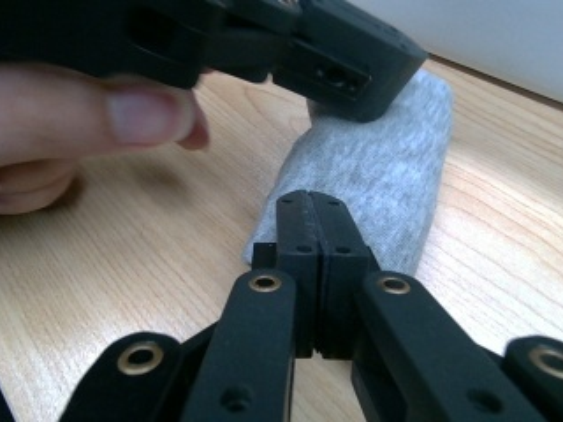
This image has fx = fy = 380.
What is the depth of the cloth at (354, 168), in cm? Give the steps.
Real span ≈ 4.3 cm
Endpoints: (290, 156), (438, 185)
Span in the image = √((438 - 290)² + (185 - 156)²) = 151 px
Distance = focal length × real span / span in the image = 380 × 4.3 / 151 = 10.8 cm
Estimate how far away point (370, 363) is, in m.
0.068
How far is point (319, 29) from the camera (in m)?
0.096
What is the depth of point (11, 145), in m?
0.085
